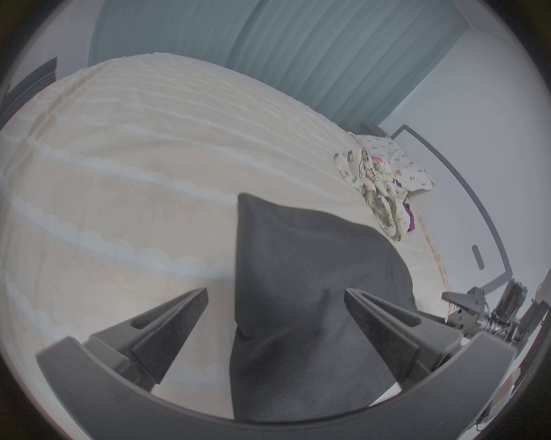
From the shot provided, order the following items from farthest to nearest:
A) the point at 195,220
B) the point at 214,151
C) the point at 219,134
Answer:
the point at 219,134 > the point at 214,151 > the point at 195,220

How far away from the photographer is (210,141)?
187mm

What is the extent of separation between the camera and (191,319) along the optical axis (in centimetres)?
6.6

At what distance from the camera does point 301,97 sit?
43.71 inches

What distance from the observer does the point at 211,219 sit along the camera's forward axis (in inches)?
5.12

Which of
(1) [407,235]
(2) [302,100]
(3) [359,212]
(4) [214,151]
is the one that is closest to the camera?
(4) [214,151]

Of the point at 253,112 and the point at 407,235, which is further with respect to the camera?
the point at 407,235

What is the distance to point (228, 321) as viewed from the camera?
9.3cm

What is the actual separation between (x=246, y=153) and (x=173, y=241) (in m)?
0.164

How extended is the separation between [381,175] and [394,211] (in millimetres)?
179

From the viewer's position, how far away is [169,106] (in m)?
0.189

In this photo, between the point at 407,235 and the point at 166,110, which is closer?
the point at 166,110

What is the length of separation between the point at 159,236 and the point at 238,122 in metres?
0.265

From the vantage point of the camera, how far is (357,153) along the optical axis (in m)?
0.346

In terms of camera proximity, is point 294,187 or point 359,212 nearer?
point 294,187

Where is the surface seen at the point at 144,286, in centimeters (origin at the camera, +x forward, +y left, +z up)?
(7.6, 8.9, -4.5)

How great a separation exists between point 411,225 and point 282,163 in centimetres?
58.4

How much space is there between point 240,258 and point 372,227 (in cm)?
29.8

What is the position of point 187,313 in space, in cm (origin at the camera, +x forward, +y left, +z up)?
(6.3, 4.6, -4.9)

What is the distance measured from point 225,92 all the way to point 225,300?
1.665 feet

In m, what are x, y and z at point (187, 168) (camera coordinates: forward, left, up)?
(0.145, 0.097, 0.058)

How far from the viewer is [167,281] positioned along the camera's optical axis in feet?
0.284

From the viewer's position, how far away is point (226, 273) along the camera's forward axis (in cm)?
11.2
